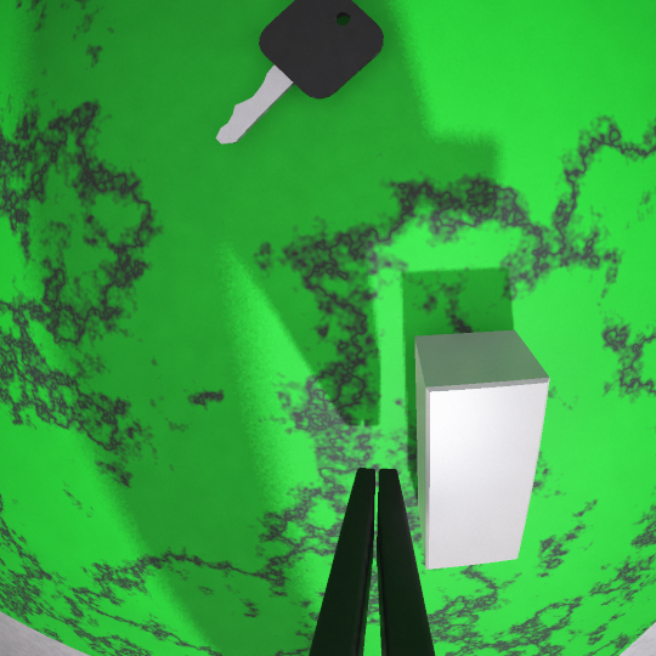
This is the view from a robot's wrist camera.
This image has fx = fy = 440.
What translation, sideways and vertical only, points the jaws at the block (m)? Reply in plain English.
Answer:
0.026 m right and 0.022 m up.
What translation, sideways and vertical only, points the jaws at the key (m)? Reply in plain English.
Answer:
0.018 m left and 0.118 m up.
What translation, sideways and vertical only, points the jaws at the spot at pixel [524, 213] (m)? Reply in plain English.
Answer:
0.042 m right and 0.076 m up.
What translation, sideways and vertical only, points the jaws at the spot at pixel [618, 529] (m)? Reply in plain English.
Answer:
0.112 m right and 0.063 m down.
